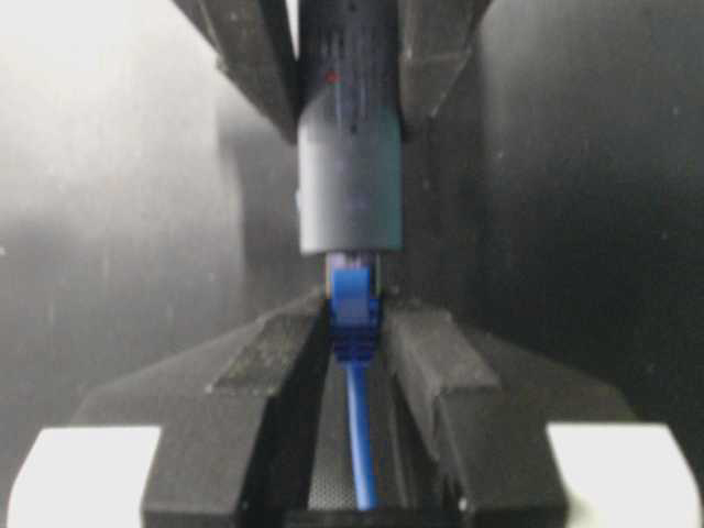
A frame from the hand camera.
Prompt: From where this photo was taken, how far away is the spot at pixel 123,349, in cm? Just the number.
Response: 19.2

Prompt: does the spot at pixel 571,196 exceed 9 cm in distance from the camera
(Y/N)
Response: Y

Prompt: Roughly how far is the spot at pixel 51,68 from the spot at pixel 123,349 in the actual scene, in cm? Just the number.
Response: 8.7

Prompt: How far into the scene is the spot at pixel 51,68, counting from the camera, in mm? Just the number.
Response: 211

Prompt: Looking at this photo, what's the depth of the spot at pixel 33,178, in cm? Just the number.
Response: 20.5

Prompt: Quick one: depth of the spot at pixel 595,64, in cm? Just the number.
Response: 19.2

